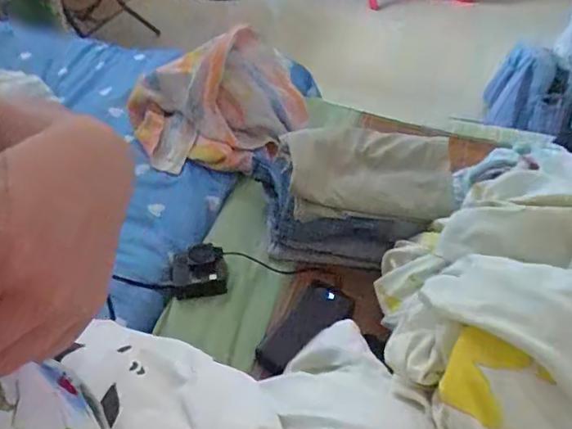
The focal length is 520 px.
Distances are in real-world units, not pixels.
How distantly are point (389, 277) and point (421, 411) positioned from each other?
260mm

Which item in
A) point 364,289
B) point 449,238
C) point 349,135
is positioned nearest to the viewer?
point 449,238

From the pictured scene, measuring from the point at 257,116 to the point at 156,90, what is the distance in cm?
23.4

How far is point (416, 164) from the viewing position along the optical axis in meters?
0.83

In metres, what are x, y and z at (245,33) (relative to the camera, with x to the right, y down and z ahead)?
(-0.085, -0.376, 1.079)

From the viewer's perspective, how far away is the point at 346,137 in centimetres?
83.3

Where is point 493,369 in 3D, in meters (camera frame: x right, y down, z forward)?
(0.168, 0.126, 0.421)

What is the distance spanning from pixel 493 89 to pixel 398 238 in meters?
1.52

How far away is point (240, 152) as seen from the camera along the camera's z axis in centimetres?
95.8

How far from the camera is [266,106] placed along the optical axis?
0.98 meters

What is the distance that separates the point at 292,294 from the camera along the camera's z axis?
773 millimetres

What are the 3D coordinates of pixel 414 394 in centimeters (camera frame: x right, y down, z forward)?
(11.4, 16.0, 46.1)

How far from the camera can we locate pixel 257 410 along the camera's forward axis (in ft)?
1.41

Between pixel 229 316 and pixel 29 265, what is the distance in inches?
23.03

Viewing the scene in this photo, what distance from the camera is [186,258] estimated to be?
31.27 inches

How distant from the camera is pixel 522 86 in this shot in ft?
6.36

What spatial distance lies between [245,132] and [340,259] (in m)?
0.34

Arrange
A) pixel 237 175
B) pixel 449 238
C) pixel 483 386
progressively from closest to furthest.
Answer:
1. pixel 483 386
2. pixel 449 238
3. pixel 237 175

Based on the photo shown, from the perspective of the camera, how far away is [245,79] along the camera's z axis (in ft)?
3.20

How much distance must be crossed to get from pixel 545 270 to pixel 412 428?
0.19 m

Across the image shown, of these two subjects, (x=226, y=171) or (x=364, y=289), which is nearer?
(x=364, y=289)

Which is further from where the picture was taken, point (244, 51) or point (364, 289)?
point (244, 51)

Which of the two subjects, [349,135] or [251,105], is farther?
[251,105]
